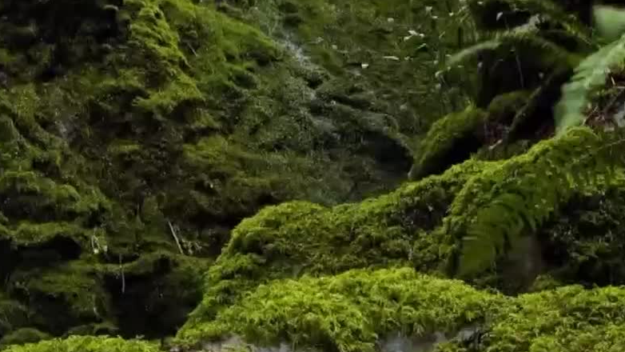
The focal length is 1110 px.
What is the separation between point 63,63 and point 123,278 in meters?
2.40

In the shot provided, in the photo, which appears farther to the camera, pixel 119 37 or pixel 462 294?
pixel 119 37

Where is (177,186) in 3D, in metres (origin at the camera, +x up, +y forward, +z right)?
(-0.09, 10.21, -1.24)

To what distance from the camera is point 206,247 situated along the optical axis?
32.5ft

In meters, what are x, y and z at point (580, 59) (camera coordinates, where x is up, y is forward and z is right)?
(0.38, 3.83, 0.86)

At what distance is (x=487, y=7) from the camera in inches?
234

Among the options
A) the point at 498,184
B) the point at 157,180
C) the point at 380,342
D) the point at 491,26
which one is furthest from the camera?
the point at 157,180

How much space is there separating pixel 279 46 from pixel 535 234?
891 centimetres

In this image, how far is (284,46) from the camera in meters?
12.5

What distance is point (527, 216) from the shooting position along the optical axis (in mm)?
3171

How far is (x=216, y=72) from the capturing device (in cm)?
1138

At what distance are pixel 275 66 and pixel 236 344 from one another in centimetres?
953

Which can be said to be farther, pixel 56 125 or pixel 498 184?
pixel 56 125

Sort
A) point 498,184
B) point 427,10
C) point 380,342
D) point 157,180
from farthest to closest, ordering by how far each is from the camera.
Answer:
point 157,180, point 427,10, point 498,184, point 380,342

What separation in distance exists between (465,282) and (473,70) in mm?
2723

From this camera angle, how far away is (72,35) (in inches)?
413

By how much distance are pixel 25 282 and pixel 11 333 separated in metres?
0.63

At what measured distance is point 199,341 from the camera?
2.63m

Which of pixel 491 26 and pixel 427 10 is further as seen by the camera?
pixel 427 10

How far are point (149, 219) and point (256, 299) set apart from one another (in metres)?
7.12

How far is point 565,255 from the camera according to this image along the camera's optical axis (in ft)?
11.8

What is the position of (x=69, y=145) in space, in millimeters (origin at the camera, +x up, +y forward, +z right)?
(282, 9986, -2205)

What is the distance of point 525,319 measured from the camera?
2.76m
